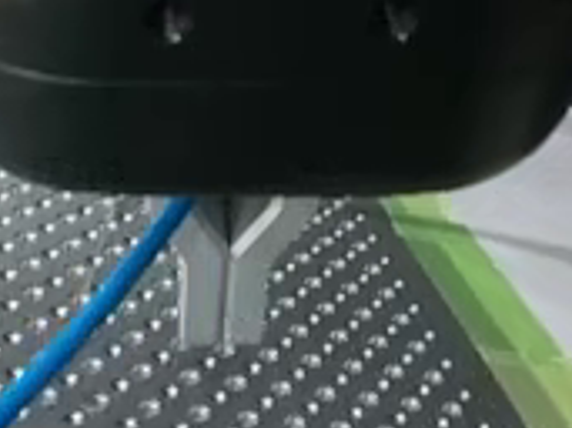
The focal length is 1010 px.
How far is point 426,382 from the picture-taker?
0.450 m

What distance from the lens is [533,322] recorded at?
53.4 centimetres

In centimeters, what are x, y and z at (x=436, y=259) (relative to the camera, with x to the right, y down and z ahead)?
(7.9, 2.4, 55.5)

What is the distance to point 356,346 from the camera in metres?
0.453

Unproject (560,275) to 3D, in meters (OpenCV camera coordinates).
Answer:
(0.152, 0.035, 0.597)

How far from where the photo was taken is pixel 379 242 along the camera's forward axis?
54.8cm

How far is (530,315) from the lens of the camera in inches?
21.18

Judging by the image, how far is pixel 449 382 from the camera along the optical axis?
1.498ft

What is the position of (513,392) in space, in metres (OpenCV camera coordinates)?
(0.100, 0.080, 0.468)

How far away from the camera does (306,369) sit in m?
0.424

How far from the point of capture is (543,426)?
17.89 inches

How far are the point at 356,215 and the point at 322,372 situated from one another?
0.153 m

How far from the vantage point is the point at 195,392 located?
0.384 metres
